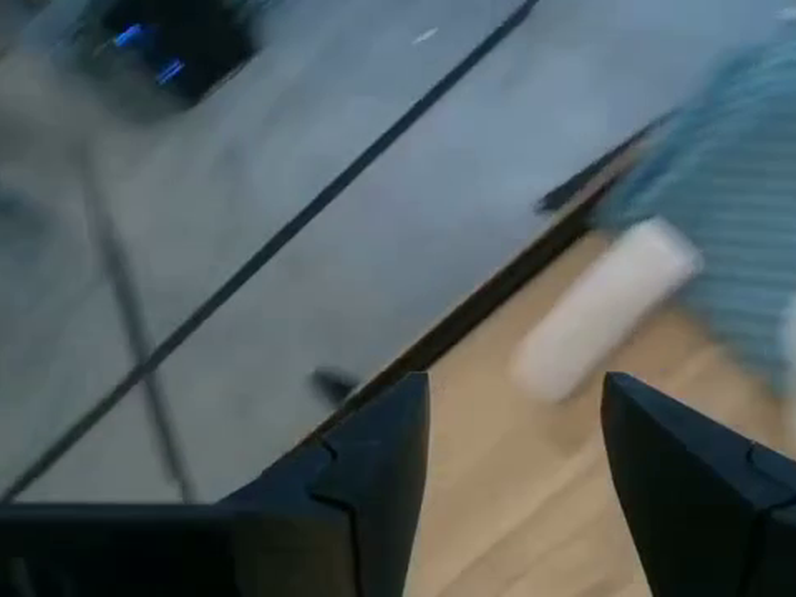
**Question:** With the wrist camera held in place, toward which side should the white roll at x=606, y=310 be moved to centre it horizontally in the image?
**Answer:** left

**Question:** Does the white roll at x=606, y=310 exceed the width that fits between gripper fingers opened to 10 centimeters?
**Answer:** no

